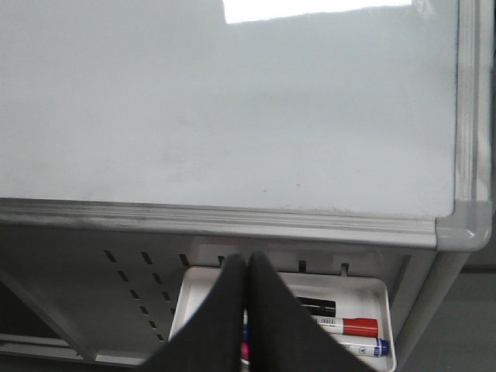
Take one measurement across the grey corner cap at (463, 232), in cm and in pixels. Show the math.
True size ≈ 3.1 cm
Edge pixels: (463, 201), (463, 251)
Apparent size = 251 - 201 = 50 px
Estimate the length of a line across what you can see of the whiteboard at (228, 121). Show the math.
True size ≈ 12.4 cm
Edge pixels: (228, 23), (228, 207)
Apparent size = 207 - 23 = 184 px
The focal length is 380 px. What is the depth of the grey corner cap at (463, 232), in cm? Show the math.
Depth = focal length * true size / apparent size = 380 * 3.1 / 50 = 23.6 cm
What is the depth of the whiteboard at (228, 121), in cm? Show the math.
Depth = focal length * true size / apparent size = 380 * 12.4 / 184 = 25.6 cm
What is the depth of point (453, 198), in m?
0.24
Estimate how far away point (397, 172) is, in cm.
24.4
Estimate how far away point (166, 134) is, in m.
0.26
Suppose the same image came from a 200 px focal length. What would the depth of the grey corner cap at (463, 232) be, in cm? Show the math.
Depth = focal length * true size / apparent size = 200 * 3.1 / 50 = 12.4 cm
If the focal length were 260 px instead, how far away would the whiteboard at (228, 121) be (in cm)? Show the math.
Depth = focal length * true size / apparent size = 260 * 12.4 / 184 = 17.5 cm
